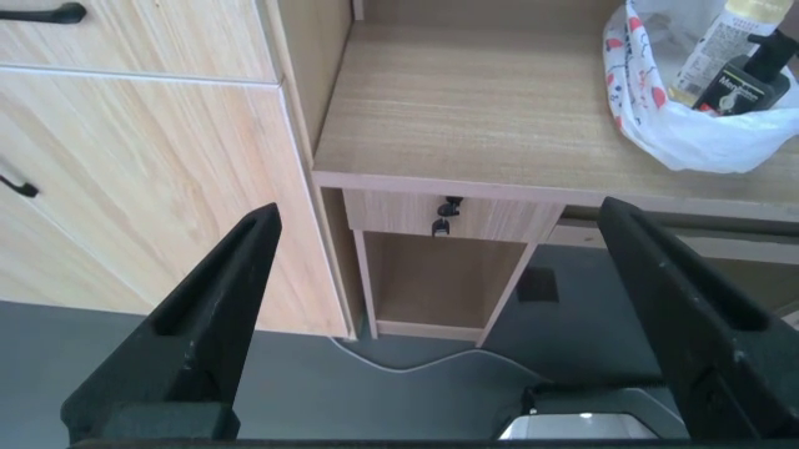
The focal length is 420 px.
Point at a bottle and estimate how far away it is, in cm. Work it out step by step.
Location: (750, 85)
Edge pixels: (730, 61), (776, 102)
Size in the image = sqrt((776 - 730)^2 + (102 - 61)^2) = 62 px
Real size ≈ 6.2 cm
Distance from the camera = focal length * real size / size in the image = 420 * 6.2 / 62 = 42.0 cm
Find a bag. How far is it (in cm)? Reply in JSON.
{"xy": [694, 141], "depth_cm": 43.5}
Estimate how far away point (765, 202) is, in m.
0.464
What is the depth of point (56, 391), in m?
0.988
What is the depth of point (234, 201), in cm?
55.1
